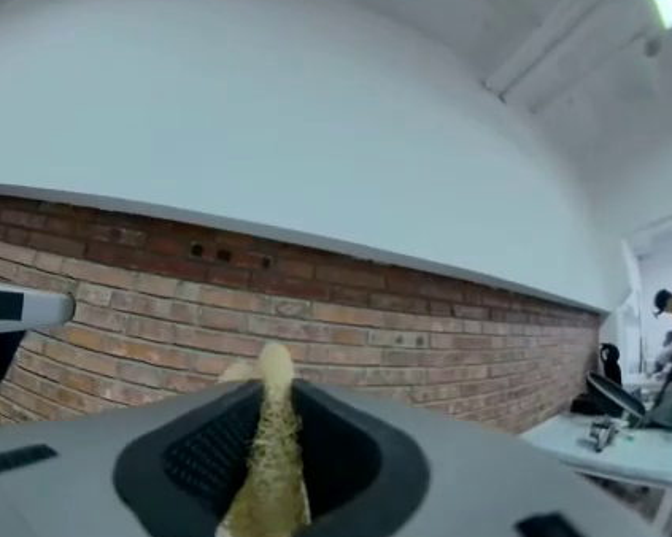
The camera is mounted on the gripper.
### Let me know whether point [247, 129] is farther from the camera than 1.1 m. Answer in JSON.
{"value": false}

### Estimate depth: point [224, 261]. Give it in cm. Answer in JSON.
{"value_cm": 59.4}

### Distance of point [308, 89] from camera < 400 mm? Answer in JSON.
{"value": false}

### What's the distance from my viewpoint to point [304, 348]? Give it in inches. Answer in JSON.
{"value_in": 25.2}

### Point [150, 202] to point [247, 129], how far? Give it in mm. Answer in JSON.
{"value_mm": 322}

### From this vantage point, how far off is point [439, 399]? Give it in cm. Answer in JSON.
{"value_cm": 79.8}

